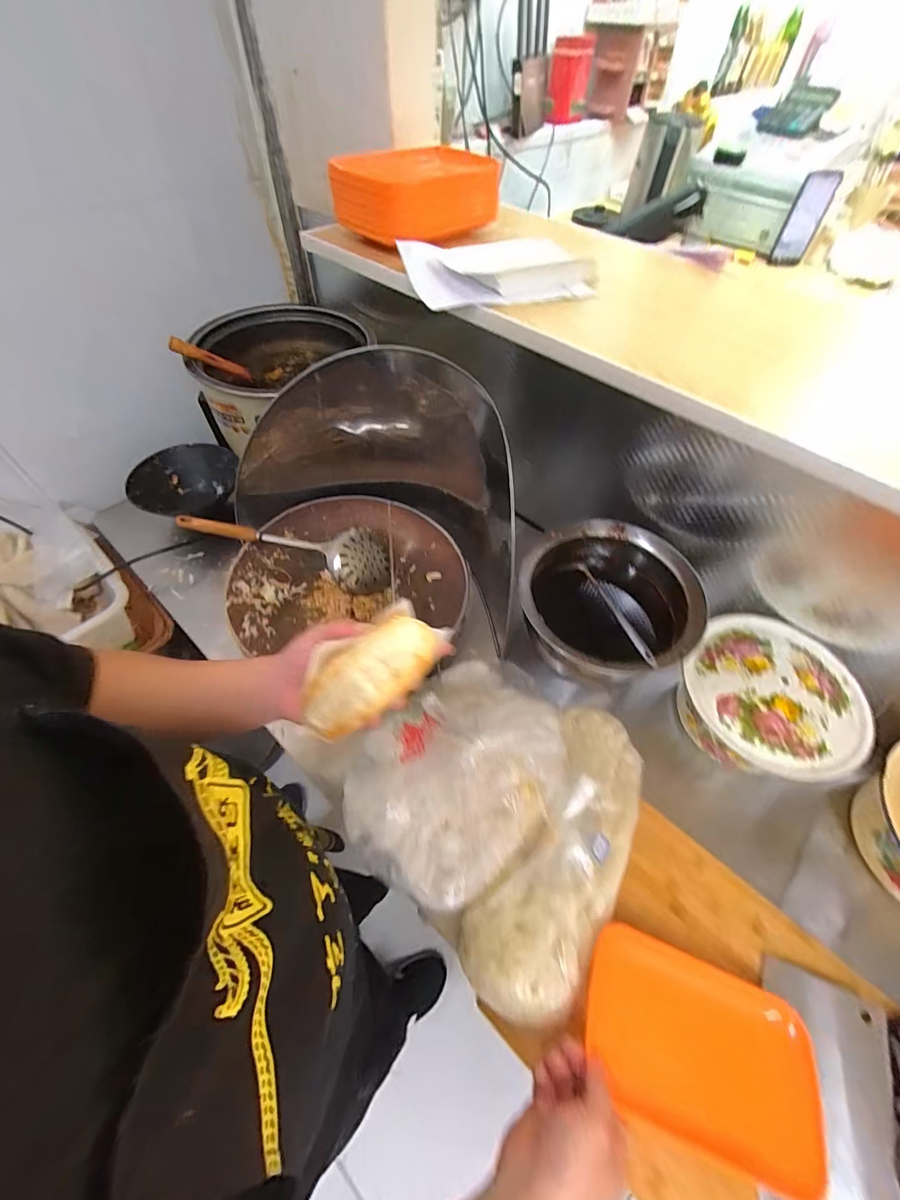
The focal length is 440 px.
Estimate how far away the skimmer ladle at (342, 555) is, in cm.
72.5
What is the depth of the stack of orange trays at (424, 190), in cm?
56.4
